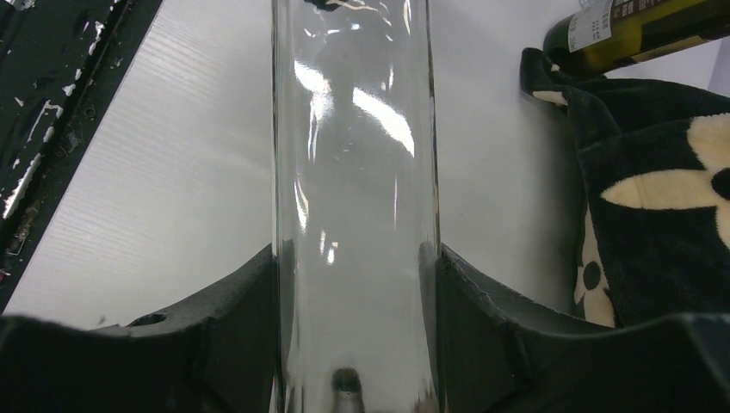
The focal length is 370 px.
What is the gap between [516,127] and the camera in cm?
43.0

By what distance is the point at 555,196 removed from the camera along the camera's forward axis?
18.08 inches

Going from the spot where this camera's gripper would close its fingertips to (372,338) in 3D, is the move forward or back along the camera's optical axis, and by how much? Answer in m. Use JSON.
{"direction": "back", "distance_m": 0.038}

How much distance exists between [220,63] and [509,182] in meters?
0.32

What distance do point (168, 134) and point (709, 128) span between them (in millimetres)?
434

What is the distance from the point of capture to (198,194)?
295mm

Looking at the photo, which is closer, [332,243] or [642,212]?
[332,243]

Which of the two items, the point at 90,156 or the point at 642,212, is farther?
the point at 642,212

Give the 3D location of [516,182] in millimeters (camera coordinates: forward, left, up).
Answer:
(432, -178, 29)

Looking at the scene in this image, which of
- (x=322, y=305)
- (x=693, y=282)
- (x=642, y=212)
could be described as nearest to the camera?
(x=322, y=305)

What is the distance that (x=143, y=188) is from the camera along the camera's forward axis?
279 millimetres

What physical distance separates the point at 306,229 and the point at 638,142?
352 mm

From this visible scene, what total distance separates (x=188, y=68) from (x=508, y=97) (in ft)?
1.08

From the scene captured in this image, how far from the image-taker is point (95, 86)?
0.870 feet

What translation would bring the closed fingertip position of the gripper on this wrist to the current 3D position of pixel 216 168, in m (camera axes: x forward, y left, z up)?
(0.150, 0.117, 0.049)

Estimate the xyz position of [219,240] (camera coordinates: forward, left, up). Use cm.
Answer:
(30.3, 11.7, -2.7)

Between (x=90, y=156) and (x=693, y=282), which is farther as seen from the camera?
(x=693, y=282)

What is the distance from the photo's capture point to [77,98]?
0.856 ft

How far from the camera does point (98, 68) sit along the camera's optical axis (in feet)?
0.87

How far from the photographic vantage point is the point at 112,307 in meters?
0.27

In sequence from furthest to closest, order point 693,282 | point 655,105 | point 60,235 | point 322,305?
point 655,105, point 693,282, point 60,235, point 322,305

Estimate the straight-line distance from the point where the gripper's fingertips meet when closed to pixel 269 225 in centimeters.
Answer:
18.6

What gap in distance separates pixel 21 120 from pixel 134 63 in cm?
8.2

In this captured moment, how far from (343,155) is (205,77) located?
0.23 m

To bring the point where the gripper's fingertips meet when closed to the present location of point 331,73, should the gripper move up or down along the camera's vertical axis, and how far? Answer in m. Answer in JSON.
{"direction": "up", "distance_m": 0.060}

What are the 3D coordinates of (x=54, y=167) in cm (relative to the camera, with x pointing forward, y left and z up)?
(25.8, 21.6, 2.8)

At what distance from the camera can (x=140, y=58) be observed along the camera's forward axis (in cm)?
27.6
